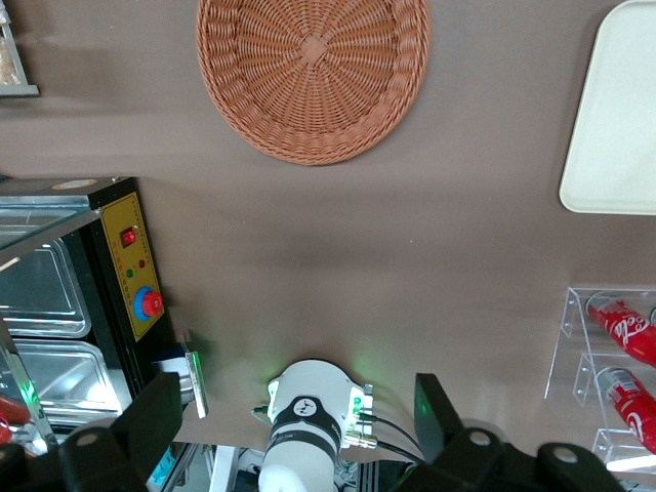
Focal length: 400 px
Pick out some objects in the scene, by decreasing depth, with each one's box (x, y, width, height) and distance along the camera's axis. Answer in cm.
1. rectangular metal tray: [15, 339, 107, 87]; 70.9 cm
2. clear acrylic rack: [545, 288, 111, 186]; 67.4 cm
3. rectangular metal tray: [0, 239, 91, 99]; 65.0 cm
4. black food warmer machine: [0, 177, 207, 277]; 64.8 cm
5. white plastic tray: [560, 0, 96, 214]; 55.3 cm
6. round wicker basket: [197, 0, 233, 165]; 55.2 cm
7. red Coca-Cola bottle: [598, 367, 58, 87]; 54.0 cm
8. red Coca-Cola bottle: [586, 292, 70, 75]; 53.2 cm

